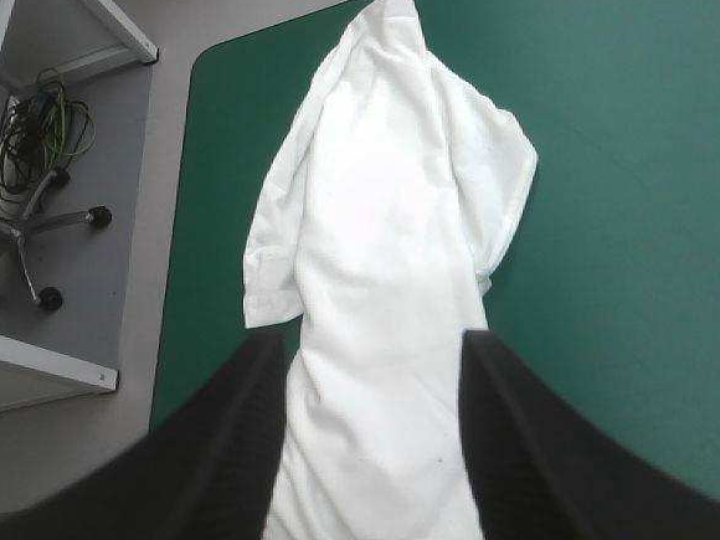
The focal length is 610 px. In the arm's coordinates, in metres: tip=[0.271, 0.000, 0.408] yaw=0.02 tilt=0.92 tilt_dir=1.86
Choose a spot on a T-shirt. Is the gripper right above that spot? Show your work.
T-shirt: at (387, 219)
Spot straight below the gripper: (553, 496)
Gap right in the image ~ -0.091 m
Gap up in the image ~ 0.203 m
Image right, in the arm's axes = (cos(yaw), sin(yaw)) = (cos(0.02), sin(0.02)) = (1.000, 0.020)
Image up, in the arm's axes = (-sin(yaw), cos(yaw)) = (-0.020, 1.000)
Move = gap right * image right + gap up * image up = -0.091 * (1.000, 0.020) + 0.203 * (-0.020, 1.000) = (-0.095, 0.201) m
Goal = tip + move = (0.271, 0.000) + (-0.095, 0.201) = (0.176, 0.201) m
Distance to move = sqrt((-0.095)**2 + 0.201**2) = 0.222 m
Lined up (within 0.02 m)? 0.222 >= 0.02, so no
